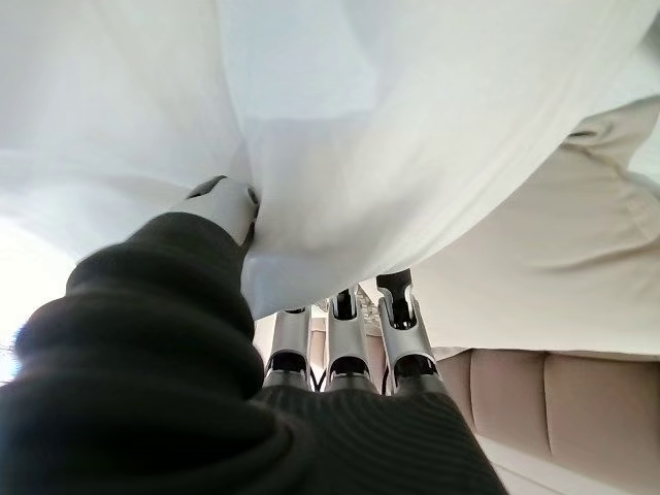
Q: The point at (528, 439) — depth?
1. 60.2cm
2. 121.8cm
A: 1.
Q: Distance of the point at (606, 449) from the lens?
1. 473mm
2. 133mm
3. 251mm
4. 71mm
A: 1.
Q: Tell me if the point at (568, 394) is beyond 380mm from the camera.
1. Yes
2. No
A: 1.
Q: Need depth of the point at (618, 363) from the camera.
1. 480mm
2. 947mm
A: 1.
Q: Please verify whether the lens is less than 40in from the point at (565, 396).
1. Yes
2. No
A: 1.
